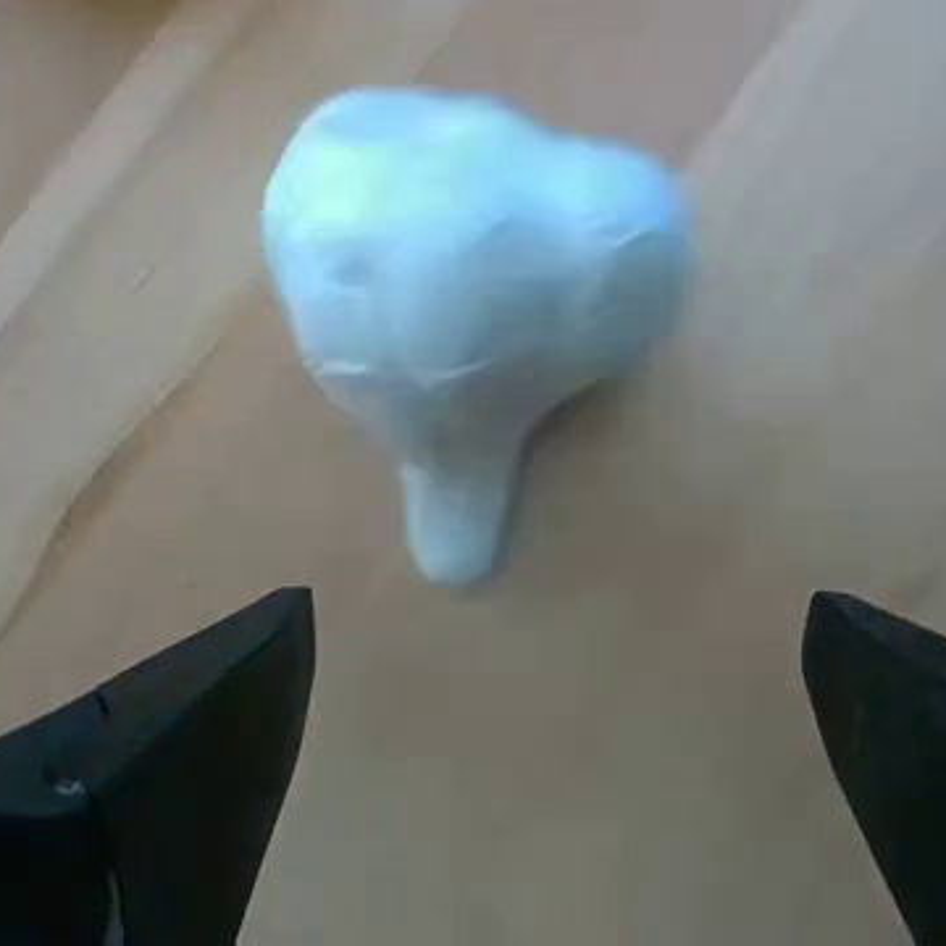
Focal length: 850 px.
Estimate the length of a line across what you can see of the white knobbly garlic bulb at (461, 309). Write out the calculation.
Actual span ~ 4.7 cm
Edges: (274, 173), (576, 393)
Apparent span = sqrt((576 - 274)**2 + (393 - 173)**2) = 374 px
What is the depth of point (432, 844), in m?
0.14
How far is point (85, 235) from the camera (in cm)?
15.4
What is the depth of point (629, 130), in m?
0.15
